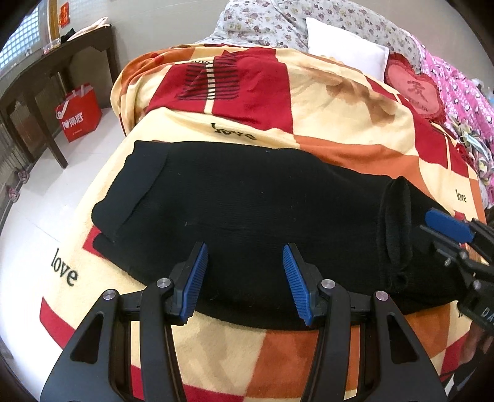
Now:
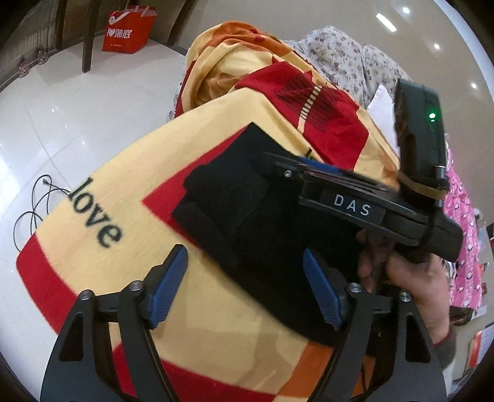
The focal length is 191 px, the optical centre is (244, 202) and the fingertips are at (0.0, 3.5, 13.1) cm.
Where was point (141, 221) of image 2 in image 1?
[85, 260]
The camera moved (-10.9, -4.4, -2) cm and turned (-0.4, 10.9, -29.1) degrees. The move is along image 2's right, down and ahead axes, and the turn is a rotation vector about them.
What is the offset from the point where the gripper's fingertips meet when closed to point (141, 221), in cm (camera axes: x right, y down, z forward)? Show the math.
Same point in image 1: (85, 260)
Lens distortion: too large to triangulate
Depth by eye ≈ 11.5 cm
Right of the camera ≈ -6.9 cm
Down from the camera ≈ 1.3 cm
Offset = (right, down, depth) - fingertips = (-6.9, 1.3, 11.5) - (0.0, 3.5, 13.1) = (-6.9, -2.2, -1.6) cm
Between the fingers? no
